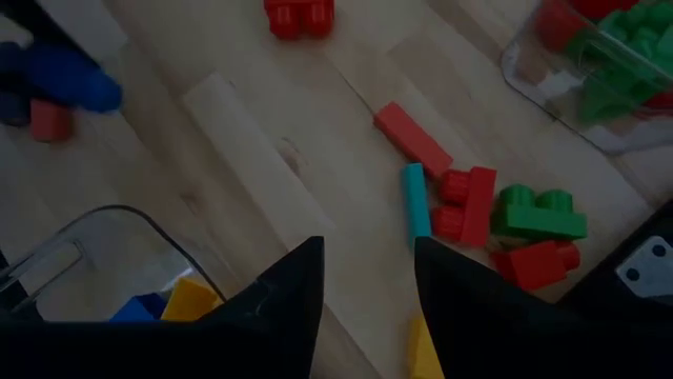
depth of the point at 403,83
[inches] 12.7 inches
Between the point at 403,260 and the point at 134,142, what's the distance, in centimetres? 26.6 centimetres
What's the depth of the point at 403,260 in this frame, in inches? 11.6 inches
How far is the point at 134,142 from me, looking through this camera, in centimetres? 31.3 centimetres
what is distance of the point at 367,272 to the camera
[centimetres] 29.3 centimetres
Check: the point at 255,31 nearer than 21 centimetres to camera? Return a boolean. false
